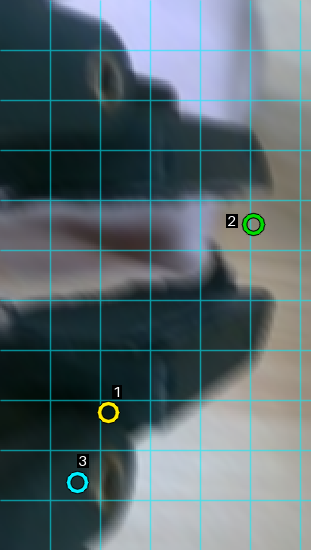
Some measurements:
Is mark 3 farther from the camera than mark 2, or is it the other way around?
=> Mark 2.
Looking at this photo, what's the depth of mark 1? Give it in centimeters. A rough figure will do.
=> Around 8 cm.
